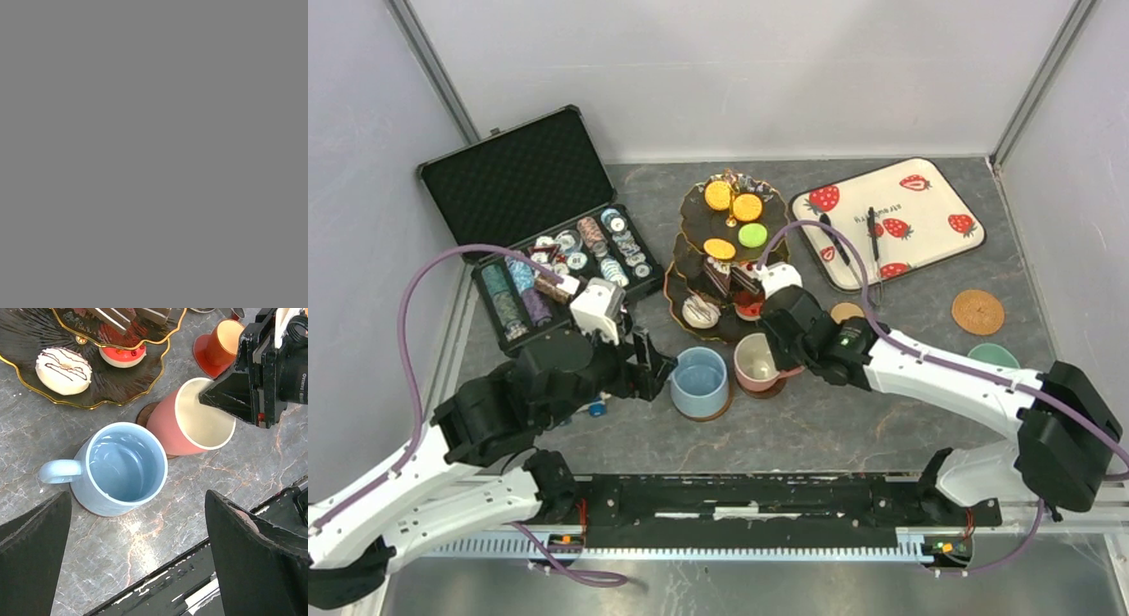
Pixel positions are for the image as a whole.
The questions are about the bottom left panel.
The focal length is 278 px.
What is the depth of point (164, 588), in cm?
37.4
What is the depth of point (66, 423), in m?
0.377
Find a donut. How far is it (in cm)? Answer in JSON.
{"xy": [63, 370], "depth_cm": 34.1}
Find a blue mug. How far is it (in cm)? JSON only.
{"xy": [120, 469], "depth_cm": 36.8}
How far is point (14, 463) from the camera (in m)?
0.346
